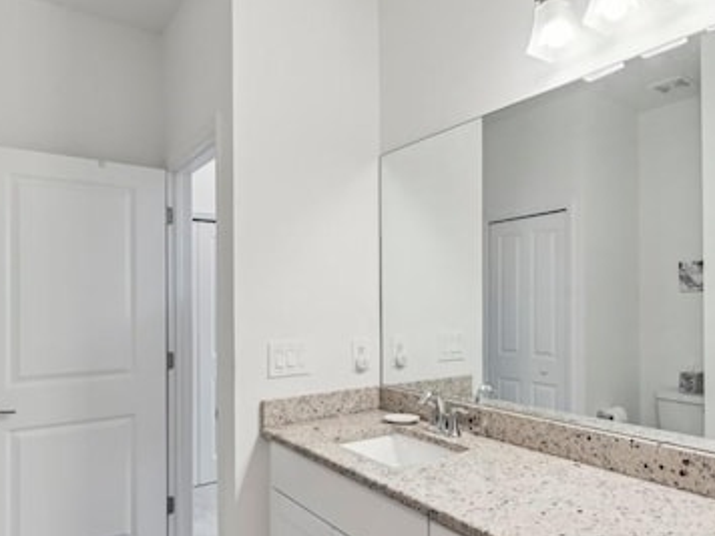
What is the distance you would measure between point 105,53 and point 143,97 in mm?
244

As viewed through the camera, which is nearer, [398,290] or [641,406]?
[641,406]

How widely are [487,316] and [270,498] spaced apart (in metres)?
1.04

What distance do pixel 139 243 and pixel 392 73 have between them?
1.43 metres

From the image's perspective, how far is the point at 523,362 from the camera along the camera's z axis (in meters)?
1.81

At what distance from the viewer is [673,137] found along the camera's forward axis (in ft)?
4.50

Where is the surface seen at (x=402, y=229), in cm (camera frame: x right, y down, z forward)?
(20, -16, 233)

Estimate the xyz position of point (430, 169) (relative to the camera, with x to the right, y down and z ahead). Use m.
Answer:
(0.30, -0.39, 2.22)

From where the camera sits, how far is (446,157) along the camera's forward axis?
7.03ft

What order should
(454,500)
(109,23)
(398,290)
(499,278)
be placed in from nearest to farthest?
(454,500) → (499,278) → (398,290) → (109,23)

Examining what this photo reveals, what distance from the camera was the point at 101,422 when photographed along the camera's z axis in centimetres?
265

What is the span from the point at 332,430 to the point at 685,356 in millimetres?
1189

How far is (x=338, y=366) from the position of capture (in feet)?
7.42

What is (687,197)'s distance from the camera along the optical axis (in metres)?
1.34

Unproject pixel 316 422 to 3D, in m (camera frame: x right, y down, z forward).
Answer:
(-0.15, 0.59, 2.12)

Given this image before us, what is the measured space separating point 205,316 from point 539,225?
9.70 ft

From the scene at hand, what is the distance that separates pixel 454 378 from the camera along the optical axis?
2.07 m

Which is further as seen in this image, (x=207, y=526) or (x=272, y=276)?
(x=207, y=526)

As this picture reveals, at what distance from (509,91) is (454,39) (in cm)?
37

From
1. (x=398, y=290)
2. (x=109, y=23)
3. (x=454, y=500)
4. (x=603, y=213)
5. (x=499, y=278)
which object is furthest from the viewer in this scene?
(x=109, y=23)

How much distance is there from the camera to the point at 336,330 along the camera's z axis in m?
2.27

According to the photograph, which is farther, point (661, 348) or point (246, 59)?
point (246, 59)

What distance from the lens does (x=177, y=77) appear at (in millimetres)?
2788
